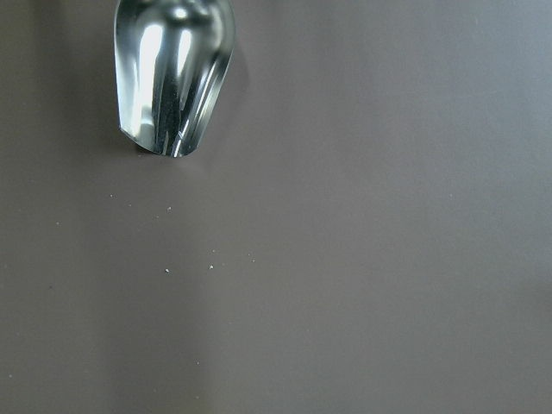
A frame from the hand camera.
At what distance from the camera does the point at (306, 210) appear? Report lengths in cm. No need to be exact. Spell it out.

Thirty-five centimetres

How far is the point at (260, 218) from where the picture was taken? Report lengths in cm. No need to be exact. Spell it out.

Thirty-five centimetres

What is the depth value of the point at (48, 302)? Report lengths in cm. No need to be exact. Spell it out.

Thirty-six centimetres

What is the distance between the point at (316, 379) and the point at (306, 210), measured point to point? Report lengths in cm. No need to be exact. Spell it out.

Fifteen centimetres

Please report the distance between the lens and the point at (28, 54). Report lengths in cm. No need to be exact. Spell it out.

Thirty-five centimetres

